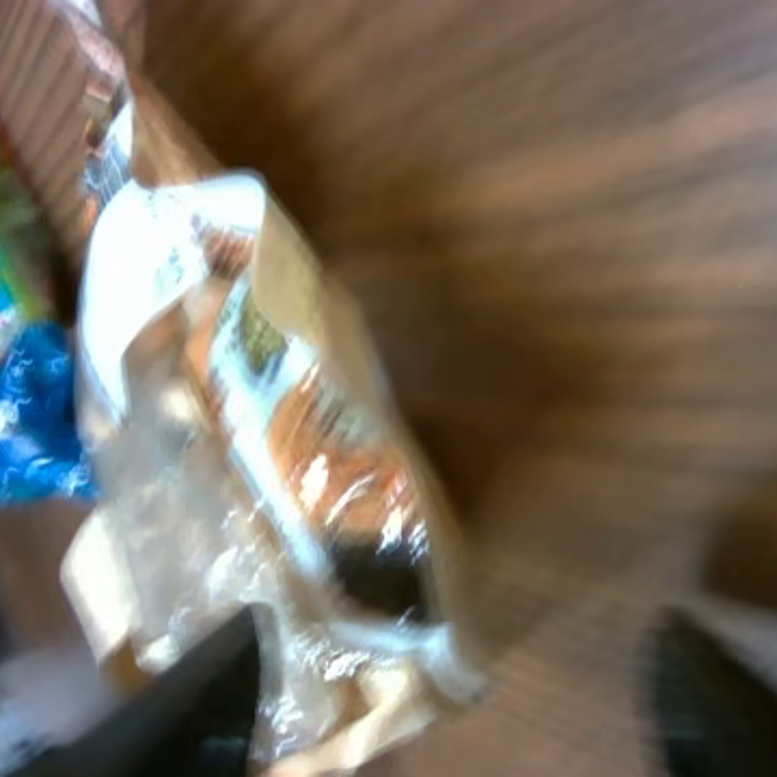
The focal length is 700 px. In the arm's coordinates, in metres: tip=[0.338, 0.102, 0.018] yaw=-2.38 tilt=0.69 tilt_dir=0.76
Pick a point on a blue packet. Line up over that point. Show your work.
Blue packet: pixel (14, 454)
Spot straight below the gripper: (575, 535)
Offset right in the picture ≈ -0.184 m
Offset up in the picture ≈ -0.040 m (measured parallel to the ground, though from here the point appears above the landing spot)
Picture right, in the arm's axes = (cos(yaw), sin(yaw)) = (cos(-2.38), sin(-2.38)) = (-0.724, -0.690)
Picture up, in the arm's axes = (-sin(yaw), cos(yaw)) = (0.690, -0.724)
Move = offset right * picture right + offset up * picture up = -0.184 * (-0.724, -0.690) + (-0.040) * (0.690, -0.724) = (0.106, 0.156) m
Target = tip + move = (0.338, 0.102) + (0.106, 0.156) = (0.444, 0.258) m
Distance to move = sqrt(0.106^2 + 0.156^2) = 0.189 m
Lined up to begin with (within 0.02 m)? 0.189 >= 0.02, so no
